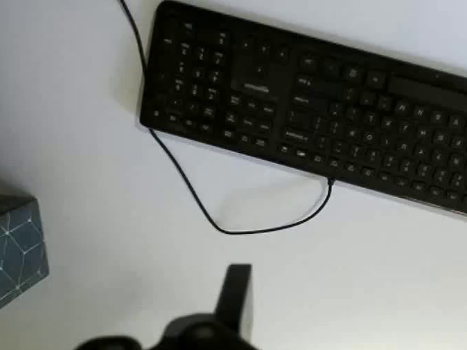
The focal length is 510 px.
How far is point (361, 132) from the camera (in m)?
0.544
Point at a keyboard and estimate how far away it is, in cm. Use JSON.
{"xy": [454, 142], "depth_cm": 53.1}
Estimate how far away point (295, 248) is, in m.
0.629
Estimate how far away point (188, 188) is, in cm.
62.1
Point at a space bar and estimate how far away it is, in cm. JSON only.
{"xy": [407, 87], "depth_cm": 52.0}
